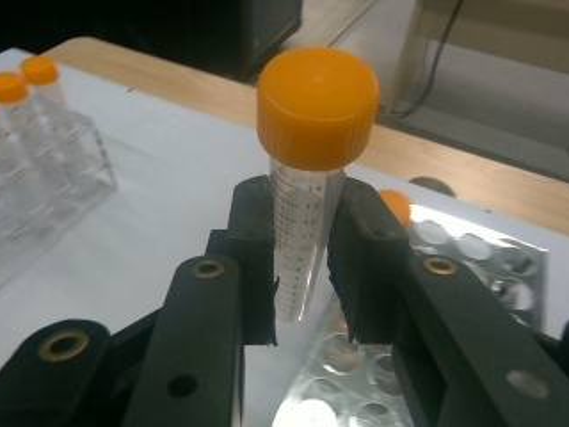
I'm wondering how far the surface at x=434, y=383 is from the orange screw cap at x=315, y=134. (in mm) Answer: 48
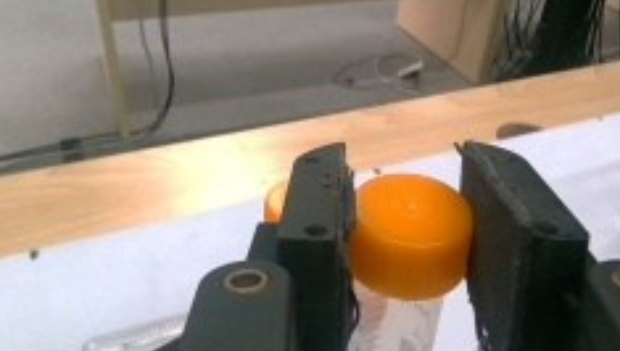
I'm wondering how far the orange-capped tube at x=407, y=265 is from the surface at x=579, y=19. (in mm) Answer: 1510
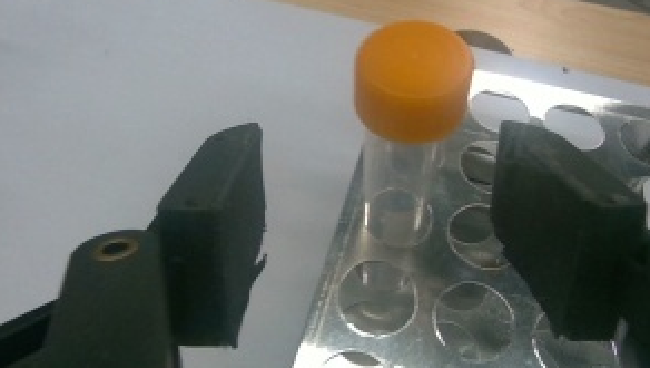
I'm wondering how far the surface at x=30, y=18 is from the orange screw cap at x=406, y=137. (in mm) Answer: 286
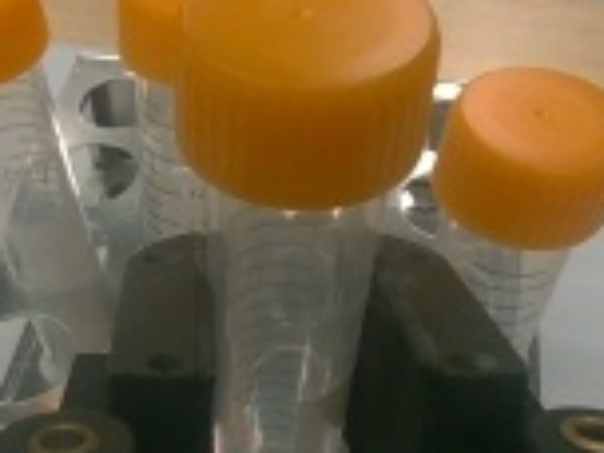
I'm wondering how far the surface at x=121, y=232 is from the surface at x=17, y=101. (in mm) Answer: 46
